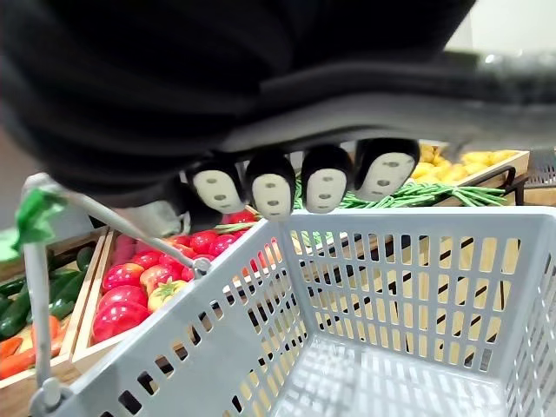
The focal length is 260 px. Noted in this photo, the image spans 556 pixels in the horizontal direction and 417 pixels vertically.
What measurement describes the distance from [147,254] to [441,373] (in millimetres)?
572

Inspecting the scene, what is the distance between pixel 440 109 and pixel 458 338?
294mm

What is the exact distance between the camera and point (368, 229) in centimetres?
26.3

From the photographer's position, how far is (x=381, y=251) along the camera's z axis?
0.876 feet

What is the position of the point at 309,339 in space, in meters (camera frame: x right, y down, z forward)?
(0.052, 0.163, 0.358)

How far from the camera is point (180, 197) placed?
0.086 meters

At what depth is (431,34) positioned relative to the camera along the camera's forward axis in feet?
0.157

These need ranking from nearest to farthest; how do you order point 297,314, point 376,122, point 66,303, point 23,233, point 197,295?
point 376,122, point 23,233, point 197,295, point 297,314, point 66,303

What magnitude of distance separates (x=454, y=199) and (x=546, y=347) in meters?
0.523

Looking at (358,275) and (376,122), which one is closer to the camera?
(376,122)

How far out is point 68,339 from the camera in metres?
0.381

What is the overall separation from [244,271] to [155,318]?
201mm

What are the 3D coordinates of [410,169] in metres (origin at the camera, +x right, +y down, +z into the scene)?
(0.040, -0.014, 0.075)

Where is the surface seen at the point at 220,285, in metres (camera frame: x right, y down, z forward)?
(-0.046, 0.060, 0.238)

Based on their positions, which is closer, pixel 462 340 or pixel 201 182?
pixel 201 182

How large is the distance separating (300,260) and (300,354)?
0.409ft

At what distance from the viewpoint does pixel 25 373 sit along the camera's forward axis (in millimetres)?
329

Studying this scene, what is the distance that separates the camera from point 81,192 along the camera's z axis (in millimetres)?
69

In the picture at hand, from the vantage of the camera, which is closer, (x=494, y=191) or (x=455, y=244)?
(x=455, y=244)

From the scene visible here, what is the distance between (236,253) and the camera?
0.840 ft

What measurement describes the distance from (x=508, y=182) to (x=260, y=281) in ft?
2.451

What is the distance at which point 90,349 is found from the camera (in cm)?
35.2

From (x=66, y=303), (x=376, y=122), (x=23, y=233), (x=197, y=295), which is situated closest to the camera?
(x=376, y=122)
